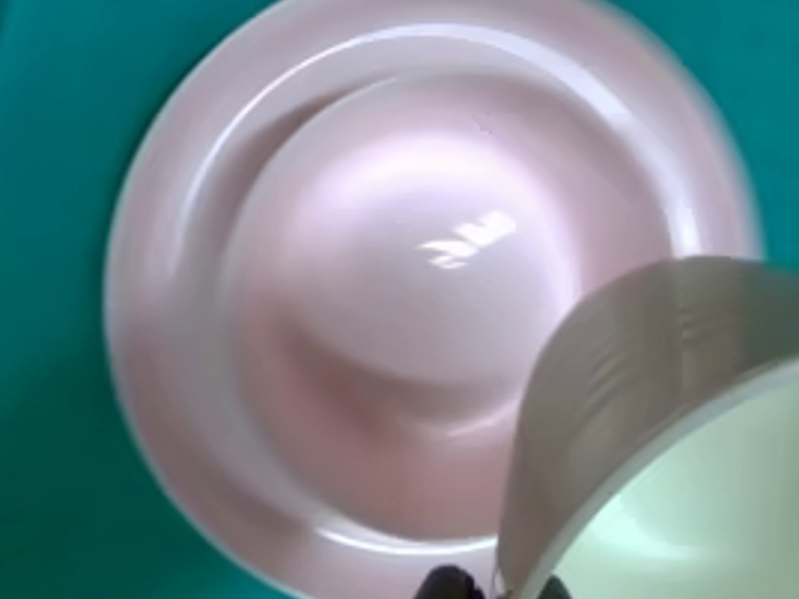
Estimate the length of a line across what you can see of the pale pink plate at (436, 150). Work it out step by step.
Real span ≈ 18.4 cm
Opposite edges: (188, 515), (602, 3)
Span in pixels = √((602 − 188)² + (515 − 3)²) = 658 px
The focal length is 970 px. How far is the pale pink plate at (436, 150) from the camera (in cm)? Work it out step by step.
Distance from the camera = focal length × real span ÷ span in pixels = 970 × 18.4 ÷ 658 = 27.1 cm
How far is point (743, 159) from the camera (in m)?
0.32
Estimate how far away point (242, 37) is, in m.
0.26
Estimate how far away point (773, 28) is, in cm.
31.8
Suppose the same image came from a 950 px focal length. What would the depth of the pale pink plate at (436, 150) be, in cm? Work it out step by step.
Distance from the camera = focal length × real span ÷ span in pixels = 950 × 18.4 ÷ 658 = 26.6 cm
